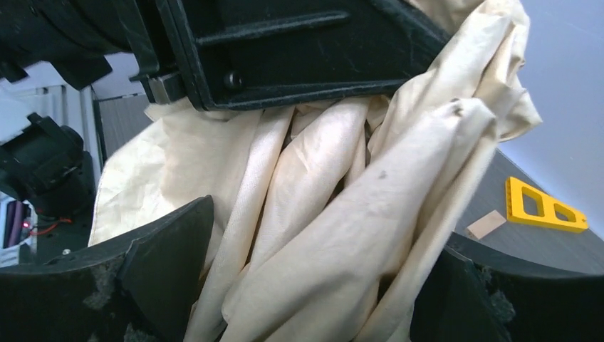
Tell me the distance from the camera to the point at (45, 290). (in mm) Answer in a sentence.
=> The image puts the point at (45, 290) at a depth of 54mm.
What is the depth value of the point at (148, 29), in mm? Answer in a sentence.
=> The point at (148, 29) has a depth from the camera of 99mm.
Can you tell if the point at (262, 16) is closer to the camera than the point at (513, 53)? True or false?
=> false
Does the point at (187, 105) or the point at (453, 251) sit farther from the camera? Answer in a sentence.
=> Between the point at (187, 105) and the point at (453, 251), the greater distance from the camera belongs to the point at (187, 105).
